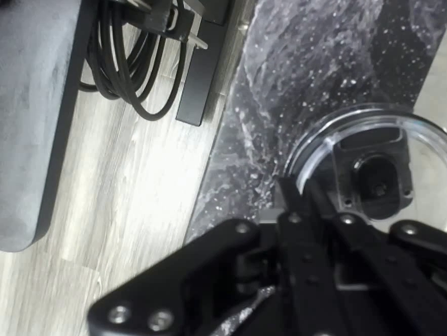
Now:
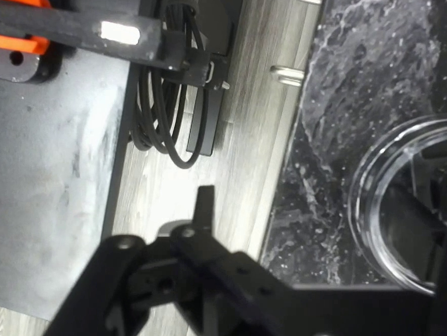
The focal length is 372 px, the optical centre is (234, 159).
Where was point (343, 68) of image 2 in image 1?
[288, 14]
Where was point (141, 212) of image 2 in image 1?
[127, 177]
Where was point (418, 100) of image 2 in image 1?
[358, 52]
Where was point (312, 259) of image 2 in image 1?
[245, 203]
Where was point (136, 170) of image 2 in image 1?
[125, 135]
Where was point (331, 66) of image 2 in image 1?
[276, 11]
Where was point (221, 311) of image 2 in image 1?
on the gripper
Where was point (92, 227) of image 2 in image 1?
[40, 159]
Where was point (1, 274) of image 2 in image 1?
out of view
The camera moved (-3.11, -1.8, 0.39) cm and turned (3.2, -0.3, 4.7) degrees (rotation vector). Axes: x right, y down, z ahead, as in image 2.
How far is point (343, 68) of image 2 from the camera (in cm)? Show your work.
Same point in image 1: (288, 14)
Lens distortion: small
Without the rotation = (288, 14) rotated by (-3.2, 0.3, -4.7) degrees = (278, 33)
Shift in x = 278 - 343 = -65 px
Pixels from centre = 278 - 234 = 44 px
Depth = (focal length · move right - pixels from centre · move ahead) / shift = (372 · (-3.11) - 44 · 0.39) / (-65) = (-1156.92 - 17.16) / (-65) = -1174.08 / (-65) = 18.1 cm
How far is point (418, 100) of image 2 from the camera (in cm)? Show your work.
Same point in image 1: (358, 52)
Lens distortion: small
Without the rotation = (358, 52) rotated by (-3.2, 0.3, -4.7) degrees = (350, 64)
Shift in x = 350 - 418 = -68 px
Pixels from centre = 350 - 234 = 116 px
Depth = (focal length · move right - pixels from centre · move ahead) / shift = (372 · (-3.11) - 116 · 0.39) / (-68) = (-1156.92 - 45.24) / (-68) = -1202.16 / (-68) = 17.7 cm
